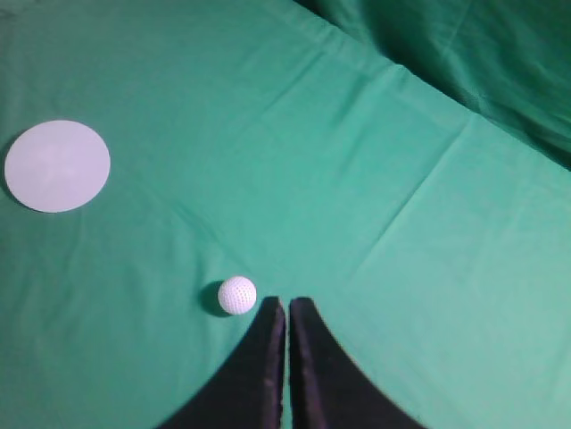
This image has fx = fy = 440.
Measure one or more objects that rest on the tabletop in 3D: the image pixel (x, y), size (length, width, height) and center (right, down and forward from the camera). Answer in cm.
- white round lid: [58, 165], [11.9, 11.6, 1.7], [-27.9, -6.0, 54.3] cm

